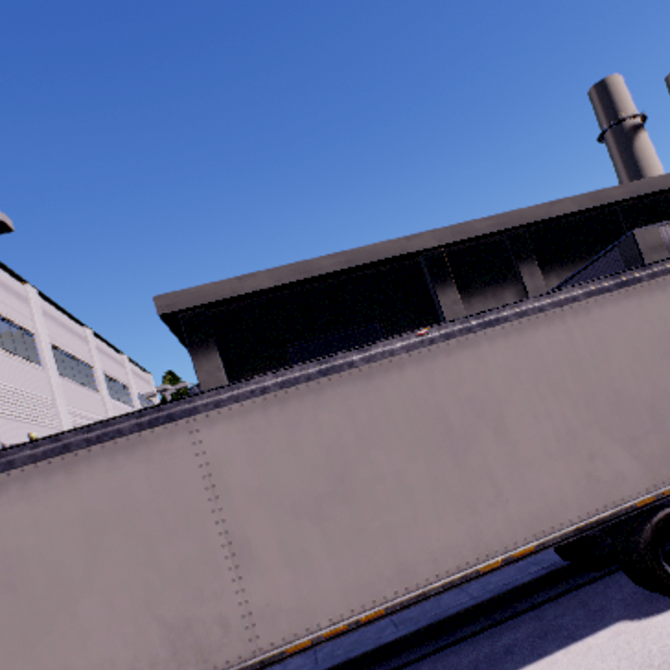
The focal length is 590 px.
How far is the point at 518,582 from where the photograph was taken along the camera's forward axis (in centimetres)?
851

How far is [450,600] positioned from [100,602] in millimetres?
5310

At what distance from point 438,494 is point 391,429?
894 millimetres

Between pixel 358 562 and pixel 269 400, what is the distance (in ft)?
6.45

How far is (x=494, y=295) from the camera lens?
2499 centimetres

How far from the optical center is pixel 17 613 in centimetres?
593

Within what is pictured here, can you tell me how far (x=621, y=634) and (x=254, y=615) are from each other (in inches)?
161

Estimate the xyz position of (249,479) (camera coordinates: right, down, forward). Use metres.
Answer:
(-0.84, 1.53, 6.32)

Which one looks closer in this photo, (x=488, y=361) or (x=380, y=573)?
(x=380, y=573)

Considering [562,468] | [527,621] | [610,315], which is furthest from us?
[527,621]

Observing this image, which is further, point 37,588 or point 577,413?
point 577,413

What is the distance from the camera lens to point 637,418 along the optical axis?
6.72 meters

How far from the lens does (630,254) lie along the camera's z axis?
1734cm

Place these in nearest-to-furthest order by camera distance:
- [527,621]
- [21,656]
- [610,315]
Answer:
1. [21,656]
2. [610,315]
3. [527,621]

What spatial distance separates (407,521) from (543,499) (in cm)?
162

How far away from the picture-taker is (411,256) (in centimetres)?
2505

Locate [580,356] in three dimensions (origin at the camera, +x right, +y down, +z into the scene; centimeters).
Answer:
(305, 27, 686)

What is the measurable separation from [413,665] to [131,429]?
484 centimetres

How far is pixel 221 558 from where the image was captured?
613 centimetres

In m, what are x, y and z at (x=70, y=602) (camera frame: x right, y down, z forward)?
(-2.44, 2.56, 5.97)

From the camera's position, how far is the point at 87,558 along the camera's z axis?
19.9ft

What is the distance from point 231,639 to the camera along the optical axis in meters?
5.95

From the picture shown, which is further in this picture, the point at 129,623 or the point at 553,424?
the point at 553,424
